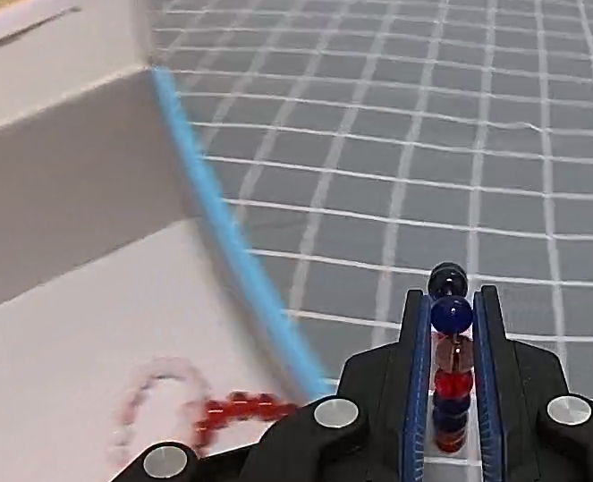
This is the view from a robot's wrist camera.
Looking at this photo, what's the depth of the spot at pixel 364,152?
Estimated at 383 mm.
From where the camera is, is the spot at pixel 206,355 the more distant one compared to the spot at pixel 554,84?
no
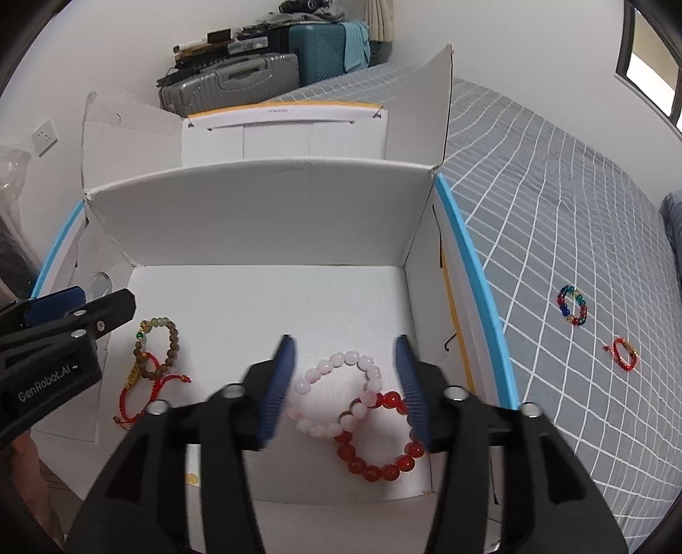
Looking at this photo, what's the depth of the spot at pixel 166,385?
Estimated at 181 mm.
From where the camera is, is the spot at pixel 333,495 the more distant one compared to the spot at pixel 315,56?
no
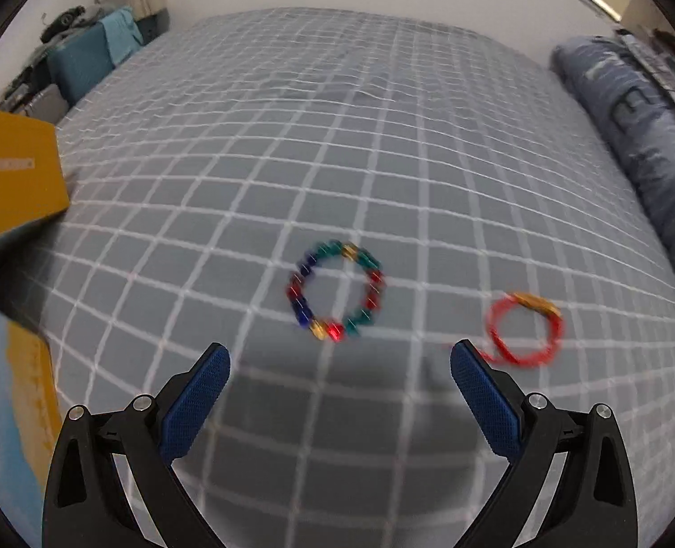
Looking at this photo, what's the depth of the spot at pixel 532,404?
Estimated at 61 mm.
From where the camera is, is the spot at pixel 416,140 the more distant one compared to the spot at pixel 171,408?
yes
